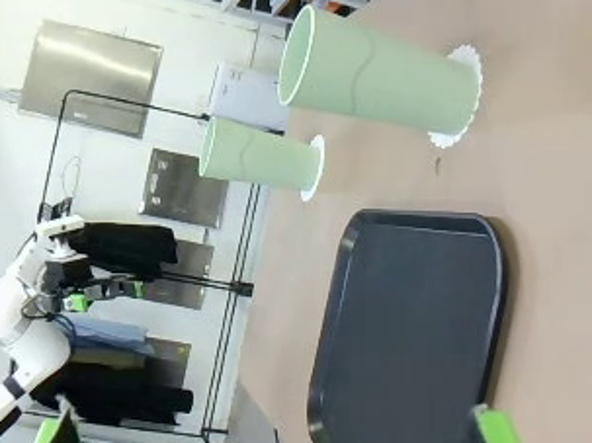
Quick one: depth of the cup @ (344,67)?
56.6 cm.
width of the cup @ (344,67)?
7.2 cm.
If you measured the cup @ (344,67) with a tape, what would you get along its longest side?
17.6 cm.
